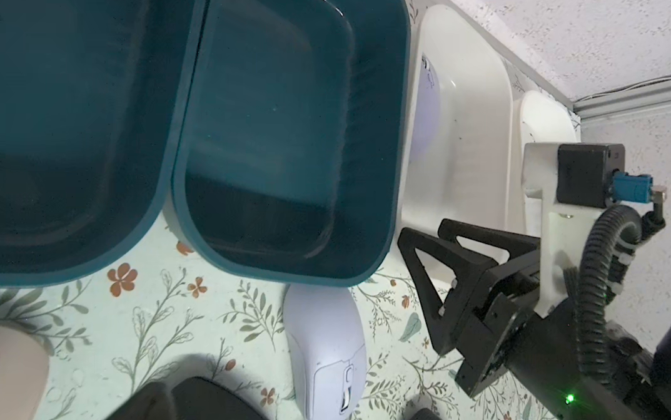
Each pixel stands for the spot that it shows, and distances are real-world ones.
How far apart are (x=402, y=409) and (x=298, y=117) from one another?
269 mm

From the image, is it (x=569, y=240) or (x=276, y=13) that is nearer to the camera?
(x=569, y=240)

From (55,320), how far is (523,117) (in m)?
0.491

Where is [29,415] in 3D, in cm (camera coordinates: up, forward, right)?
(-8.8, 22.1, -14.1)

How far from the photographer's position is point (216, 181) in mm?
307

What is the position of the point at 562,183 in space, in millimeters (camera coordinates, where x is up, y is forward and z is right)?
(13, 209, 120)

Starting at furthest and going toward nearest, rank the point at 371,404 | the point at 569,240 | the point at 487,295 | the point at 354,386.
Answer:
the point at 371,404 → the point at 354,386 → the point at 487,295 → the point at 569,240

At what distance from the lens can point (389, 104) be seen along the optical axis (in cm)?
34.9

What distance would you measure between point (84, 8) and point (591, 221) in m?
0.312

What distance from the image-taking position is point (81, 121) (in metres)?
0.257

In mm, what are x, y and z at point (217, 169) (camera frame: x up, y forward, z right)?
(28, 307, -82)

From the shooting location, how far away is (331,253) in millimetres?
344

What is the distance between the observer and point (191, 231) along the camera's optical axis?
0.229m

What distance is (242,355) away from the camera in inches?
12.34

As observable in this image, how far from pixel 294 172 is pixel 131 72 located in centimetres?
13.1

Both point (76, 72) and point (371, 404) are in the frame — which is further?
point (371, 404)

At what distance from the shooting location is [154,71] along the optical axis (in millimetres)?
254

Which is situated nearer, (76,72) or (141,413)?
(141,413)

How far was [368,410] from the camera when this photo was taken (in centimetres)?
38.1

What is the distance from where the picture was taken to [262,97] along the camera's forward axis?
0.330m

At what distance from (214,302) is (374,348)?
15.6 cm

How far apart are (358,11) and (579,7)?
35.5cm

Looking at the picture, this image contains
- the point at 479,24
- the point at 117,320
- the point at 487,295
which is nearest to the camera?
the point at 487,295
